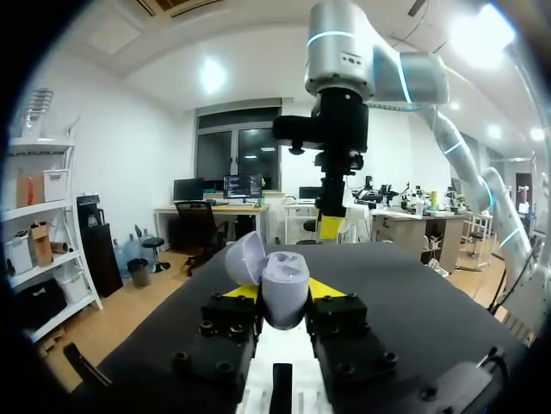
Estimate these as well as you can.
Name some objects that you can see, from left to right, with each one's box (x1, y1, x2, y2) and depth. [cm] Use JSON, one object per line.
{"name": "trash bin", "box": [127, 258, 152, 288], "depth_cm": 136.5}
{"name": "black round stool", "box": [142, 237, 170, 273], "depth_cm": 173.5}
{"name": "wooden desk", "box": [153, 204, 269, 249], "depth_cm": 236.8}
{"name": "computer monitor", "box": [173, 179, 203, 202], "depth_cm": 249.1}
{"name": "black office chair", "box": [175, 201, 229, 276], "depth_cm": 180.7}
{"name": "computer monitor", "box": [224, 174, 262, 199], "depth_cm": 245.2}
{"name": "black office chair", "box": [296, 219, 322, 245], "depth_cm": 214.0}
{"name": "computer monitor", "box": [299, 186, 322, 200], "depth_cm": 257.9}
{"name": "wooden desk", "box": [371, 211, 466, 273], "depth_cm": 129.8}

